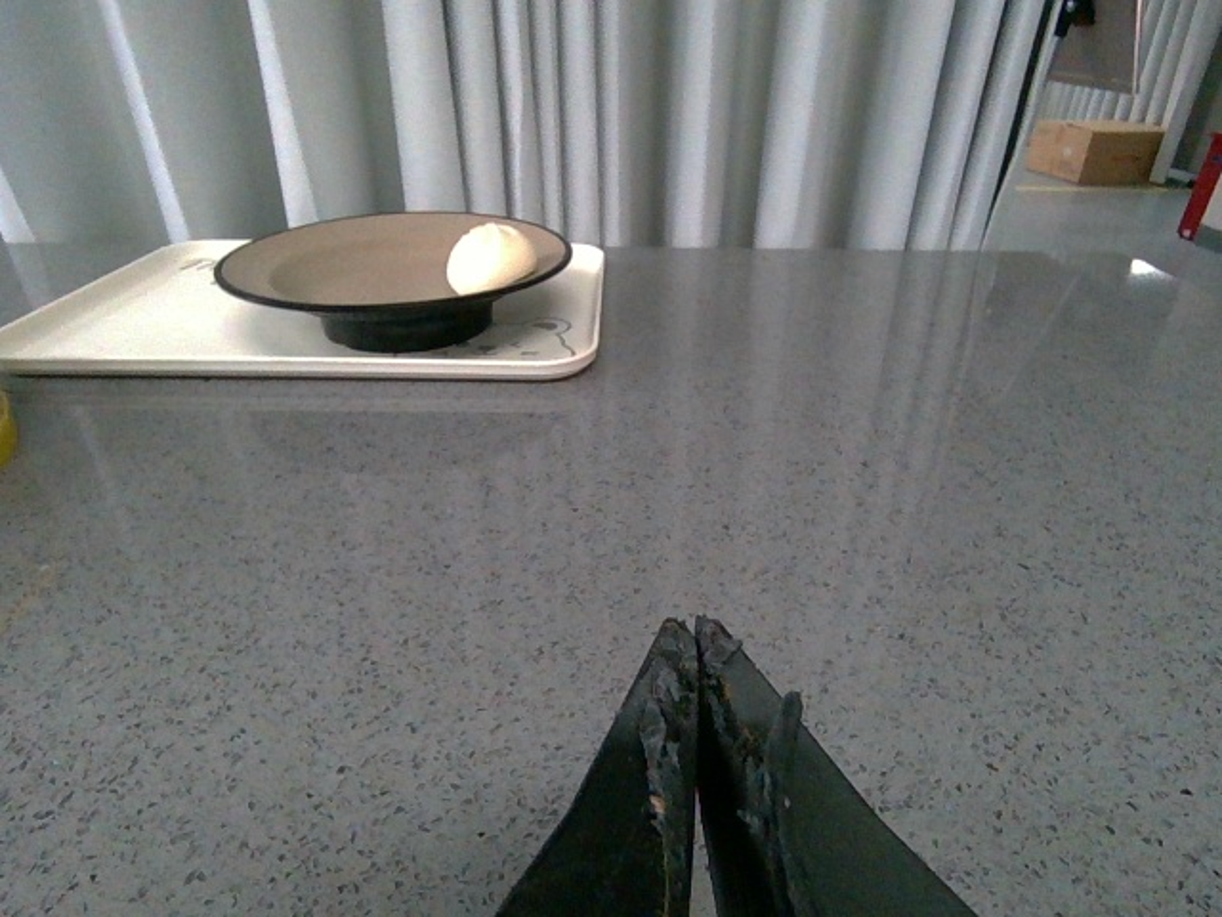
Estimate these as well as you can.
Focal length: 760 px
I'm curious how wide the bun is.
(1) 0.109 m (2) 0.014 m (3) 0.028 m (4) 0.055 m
4

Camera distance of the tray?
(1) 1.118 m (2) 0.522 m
2

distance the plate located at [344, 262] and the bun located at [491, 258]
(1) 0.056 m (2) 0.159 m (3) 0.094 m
2

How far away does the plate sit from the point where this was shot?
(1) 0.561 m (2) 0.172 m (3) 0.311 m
1

